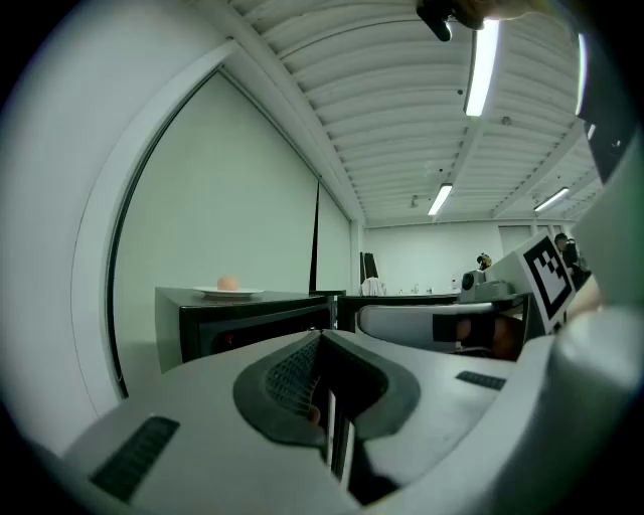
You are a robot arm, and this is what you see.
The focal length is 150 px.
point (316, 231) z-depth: 2.12 m.
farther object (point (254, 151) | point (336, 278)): Point (336, 278).
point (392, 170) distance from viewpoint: 2.40 m.
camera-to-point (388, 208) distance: 3.83 m.
